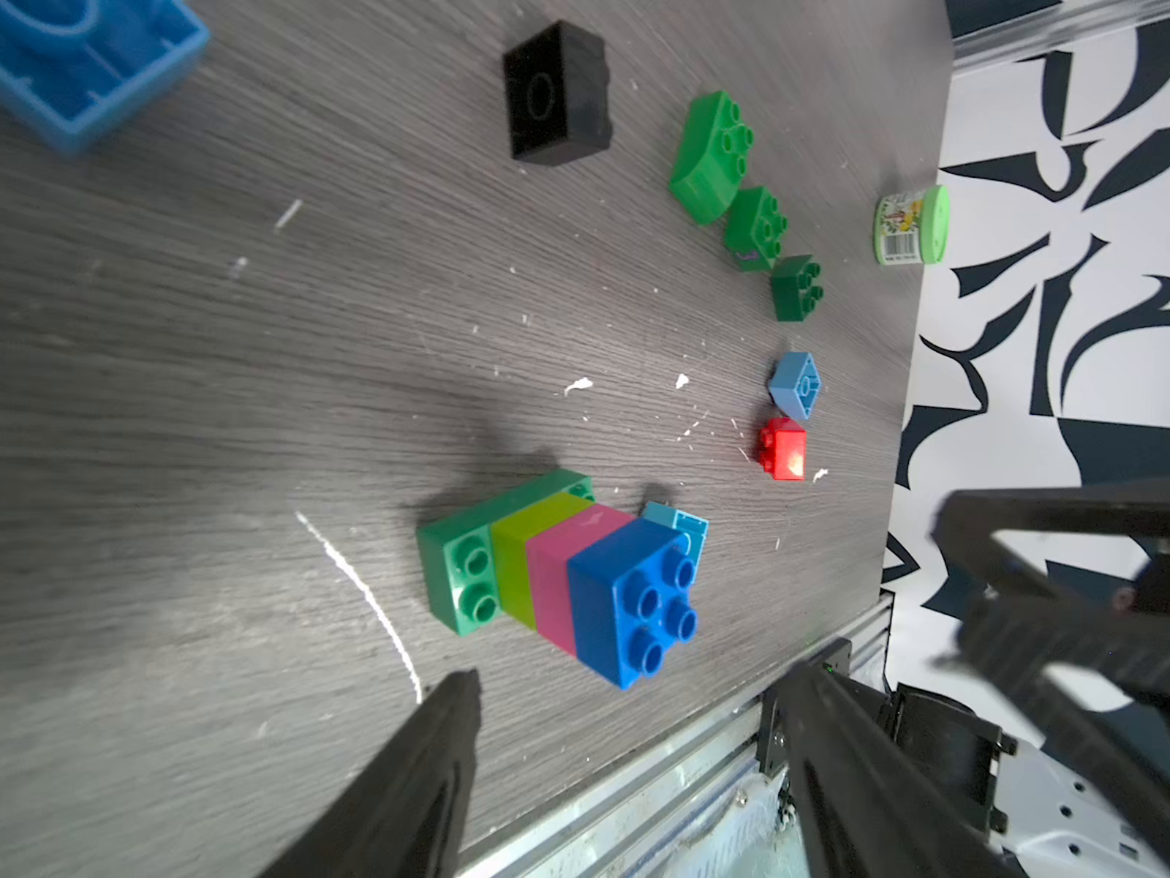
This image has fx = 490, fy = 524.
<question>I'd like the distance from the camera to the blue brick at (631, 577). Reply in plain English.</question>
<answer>The blue brick at (631, 577) sits about 13.2 cm away.</answer>
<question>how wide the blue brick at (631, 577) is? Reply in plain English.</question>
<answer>3.5 cm or so.</answer>
